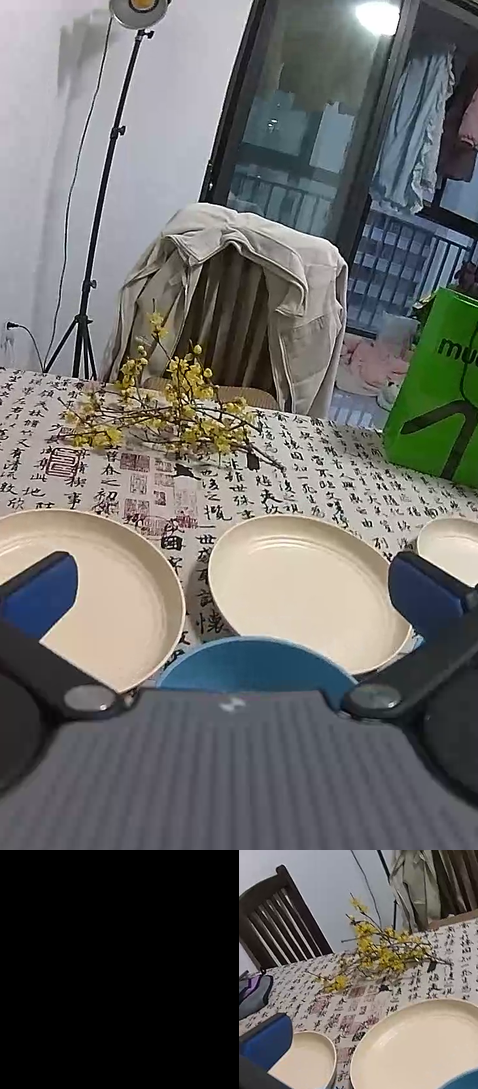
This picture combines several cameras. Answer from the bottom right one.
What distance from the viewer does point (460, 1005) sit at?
0.462 metres

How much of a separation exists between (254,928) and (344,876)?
931 mm

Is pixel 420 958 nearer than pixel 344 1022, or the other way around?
pixel 344 1022

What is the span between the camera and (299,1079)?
1.662 ft

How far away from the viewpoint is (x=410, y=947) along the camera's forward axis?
65.9 centimetres

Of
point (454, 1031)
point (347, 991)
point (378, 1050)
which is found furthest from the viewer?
point (347, 991)

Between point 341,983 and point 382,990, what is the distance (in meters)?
0.097

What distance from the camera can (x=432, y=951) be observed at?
2.223 feet

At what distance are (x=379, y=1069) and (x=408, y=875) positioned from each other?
102.5 cm

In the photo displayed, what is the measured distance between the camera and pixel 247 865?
1201 millimetres

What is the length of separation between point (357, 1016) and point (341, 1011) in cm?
4.5

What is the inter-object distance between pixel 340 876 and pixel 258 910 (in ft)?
2.691

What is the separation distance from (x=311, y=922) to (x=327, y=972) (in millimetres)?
674

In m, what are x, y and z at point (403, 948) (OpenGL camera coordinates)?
(0.093, 0.044, -0.671)

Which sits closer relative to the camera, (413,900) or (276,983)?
(276,983)

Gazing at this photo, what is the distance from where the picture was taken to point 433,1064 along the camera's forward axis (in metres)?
0.417

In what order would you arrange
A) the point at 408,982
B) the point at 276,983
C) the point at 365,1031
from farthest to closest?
the point at 276,983
the point at 408,982
the point at 365,1031

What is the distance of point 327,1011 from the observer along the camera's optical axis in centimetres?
65.0

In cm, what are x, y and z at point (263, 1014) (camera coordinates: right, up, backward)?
(-23.3, -11.2, -76.1)

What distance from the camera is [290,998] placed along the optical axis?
30.35 inches

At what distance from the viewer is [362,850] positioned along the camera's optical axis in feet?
6.069

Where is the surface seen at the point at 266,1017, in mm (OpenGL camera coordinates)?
(-220, -115, -742)
